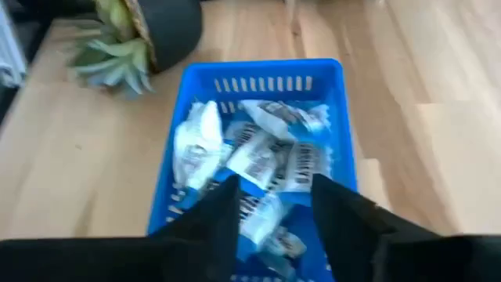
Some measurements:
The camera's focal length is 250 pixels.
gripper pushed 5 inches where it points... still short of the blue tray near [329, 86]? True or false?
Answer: false
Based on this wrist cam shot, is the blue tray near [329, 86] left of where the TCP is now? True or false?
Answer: false
